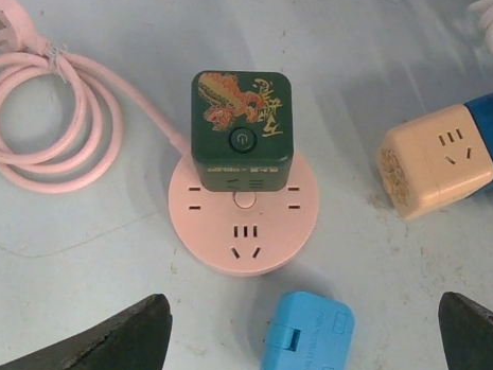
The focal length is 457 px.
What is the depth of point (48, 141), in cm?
32.3
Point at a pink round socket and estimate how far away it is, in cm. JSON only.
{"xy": [221, 244], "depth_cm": 30.0}
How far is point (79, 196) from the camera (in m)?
0.320
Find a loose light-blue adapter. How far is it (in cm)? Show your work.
Pixel: (306, 343)
Edges: (267, 335), (349, 352)
Size in the image = √((349 - 267)² + (352 - 335)²) = 84 px
Physical size ≈ 5.8 cm
Depth = focal length × physical size / size in the image = 457 × 5.8 / 84 = 31.6 cm
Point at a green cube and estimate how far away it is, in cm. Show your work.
Pixel: (242, 126)
Edges: (191, 131), (292, 131)
Size in the image = 292 - 191 = 101 px
Physical size ≈ 5.5 cm
Depth = focal length × physical size / size in the image = 457 × 5.5 / 101 = 24.9 cm
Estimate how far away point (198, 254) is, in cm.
29.6
